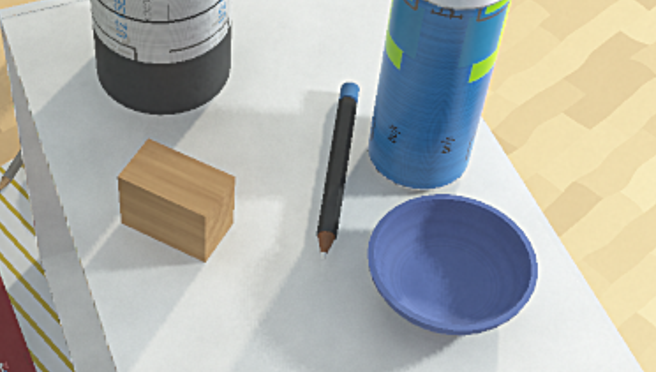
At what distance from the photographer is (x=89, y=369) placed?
2.786 ft

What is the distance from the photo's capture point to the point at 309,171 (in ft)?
2.176

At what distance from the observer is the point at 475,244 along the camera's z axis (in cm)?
63.4

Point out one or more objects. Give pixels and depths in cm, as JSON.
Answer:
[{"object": "pencil", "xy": [337, 168], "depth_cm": 65.4}, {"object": "bowl", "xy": [452, 263], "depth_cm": 62.8}, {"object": "can", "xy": [439, 55], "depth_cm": 58.2}]

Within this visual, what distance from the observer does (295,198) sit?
65.1 centimetres

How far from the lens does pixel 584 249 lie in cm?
96.5

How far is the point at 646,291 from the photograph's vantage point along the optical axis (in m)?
0.945

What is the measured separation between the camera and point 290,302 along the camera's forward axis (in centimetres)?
61.0

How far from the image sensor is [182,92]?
2.200ft
